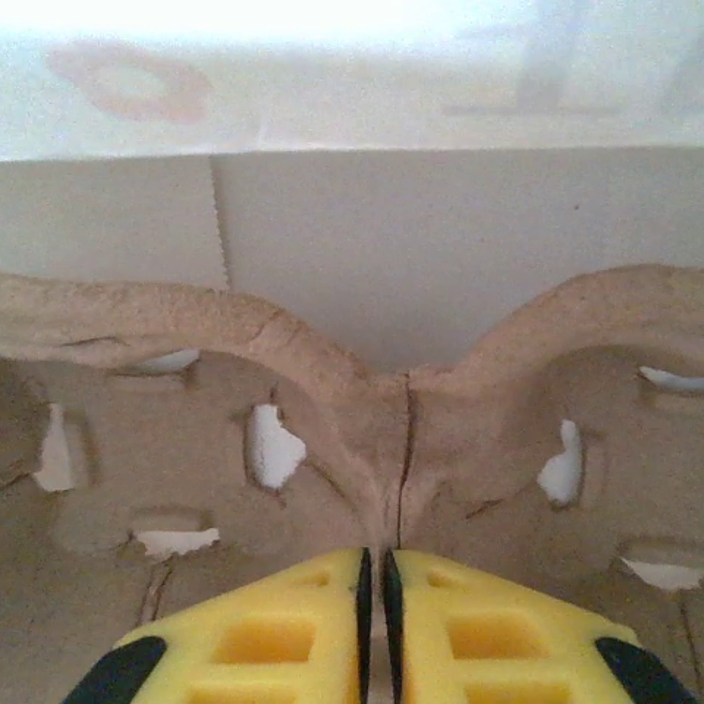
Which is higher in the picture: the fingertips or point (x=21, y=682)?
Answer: the fingertips
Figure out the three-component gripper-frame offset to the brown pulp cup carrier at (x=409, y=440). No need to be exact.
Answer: right 1 centimeter, up 1 centimeter, forward 2 centimeters
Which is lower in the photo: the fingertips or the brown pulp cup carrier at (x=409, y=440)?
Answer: the fingertips
